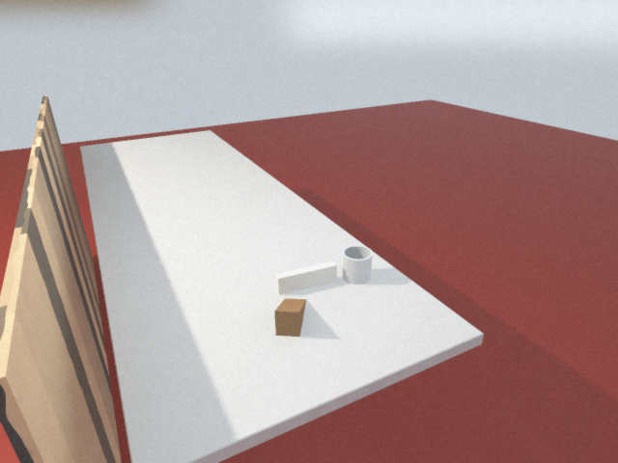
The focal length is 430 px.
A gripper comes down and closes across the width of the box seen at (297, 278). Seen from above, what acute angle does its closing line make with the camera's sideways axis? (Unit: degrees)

68 degrees

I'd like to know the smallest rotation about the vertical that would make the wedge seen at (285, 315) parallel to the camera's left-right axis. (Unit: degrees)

85 degrees

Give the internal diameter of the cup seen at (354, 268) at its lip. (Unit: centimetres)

6.3 cm

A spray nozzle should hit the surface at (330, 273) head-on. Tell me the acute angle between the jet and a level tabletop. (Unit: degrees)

0 degrees

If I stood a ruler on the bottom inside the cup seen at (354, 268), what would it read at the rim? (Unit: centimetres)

6.6 cm

